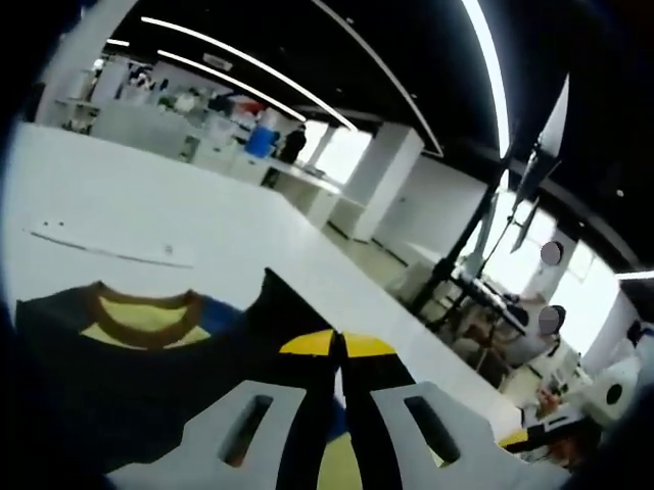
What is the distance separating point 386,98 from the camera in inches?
126.49

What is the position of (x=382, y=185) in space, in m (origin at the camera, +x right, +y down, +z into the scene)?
(0.865, -1.027, 3.861)

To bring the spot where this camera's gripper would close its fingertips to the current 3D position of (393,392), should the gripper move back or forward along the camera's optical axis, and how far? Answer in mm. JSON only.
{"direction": "back", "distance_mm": 67}

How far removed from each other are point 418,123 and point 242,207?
13.419ft

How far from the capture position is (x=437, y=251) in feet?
13.078

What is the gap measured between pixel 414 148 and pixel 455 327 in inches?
137.01

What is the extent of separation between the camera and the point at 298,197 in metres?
2.831

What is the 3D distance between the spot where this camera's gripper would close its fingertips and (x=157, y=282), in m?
0.214

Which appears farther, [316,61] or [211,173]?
[316,61]

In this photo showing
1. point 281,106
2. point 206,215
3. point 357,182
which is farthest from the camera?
point 281,106

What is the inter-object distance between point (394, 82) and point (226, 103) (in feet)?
14.229

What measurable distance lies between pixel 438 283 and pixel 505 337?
1.180 metres

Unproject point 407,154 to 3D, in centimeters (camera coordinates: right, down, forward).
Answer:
(138.9, -167.9, 383.5)

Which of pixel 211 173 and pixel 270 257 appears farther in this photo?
pixel 211 173

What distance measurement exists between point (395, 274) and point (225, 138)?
3.192m

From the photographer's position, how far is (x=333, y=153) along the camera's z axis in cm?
529.8

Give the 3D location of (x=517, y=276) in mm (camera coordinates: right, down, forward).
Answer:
(3331, 650, 2895)

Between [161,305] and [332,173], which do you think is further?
[332,173]

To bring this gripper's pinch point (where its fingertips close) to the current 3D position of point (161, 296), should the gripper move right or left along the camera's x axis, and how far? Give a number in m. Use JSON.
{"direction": "left", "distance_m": 0.188}

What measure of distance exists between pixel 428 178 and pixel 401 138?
1.160 m

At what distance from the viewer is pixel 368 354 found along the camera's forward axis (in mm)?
88

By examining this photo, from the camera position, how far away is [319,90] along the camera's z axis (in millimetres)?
3992

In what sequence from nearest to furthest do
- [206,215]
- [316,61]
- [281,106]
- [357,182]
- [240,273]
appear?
[240,273] < [206,215] < [316,61] < [357,182] < [281,106]

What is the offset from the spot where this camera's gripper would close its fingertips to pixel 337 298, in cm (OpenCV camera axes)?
(0.6, 5.6, 26.5)

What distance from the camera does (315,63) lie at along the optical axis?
2915mm

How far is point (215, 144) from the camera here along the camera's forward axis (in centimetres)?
167.4

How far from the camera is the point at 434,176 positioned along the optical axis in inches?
165.33
